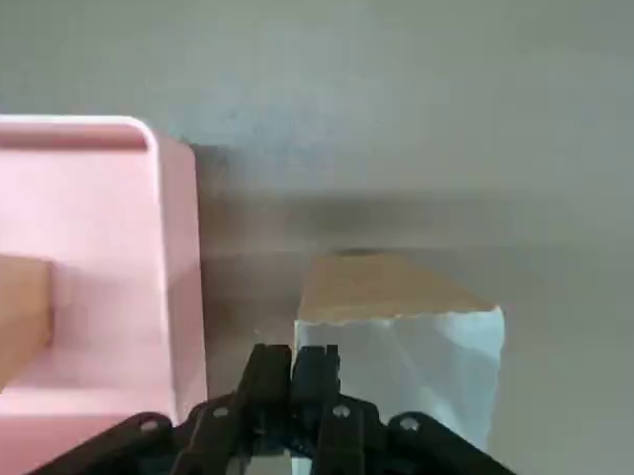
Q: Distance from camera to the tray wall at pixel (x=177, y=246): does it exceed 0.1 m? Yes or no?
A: Yes
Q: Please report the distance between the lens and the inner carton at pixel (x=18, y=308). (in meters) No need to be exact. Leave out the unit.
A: 0.26
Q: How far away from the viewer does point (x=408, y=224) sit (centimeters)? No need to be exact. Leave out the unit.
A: 31
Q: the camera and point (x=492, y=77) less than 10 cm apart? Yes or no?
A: No
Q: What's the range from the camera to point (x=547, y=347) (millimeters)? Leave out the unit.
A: 330
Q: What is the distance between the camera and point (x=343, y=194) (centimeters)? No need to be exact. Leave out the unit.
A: 30
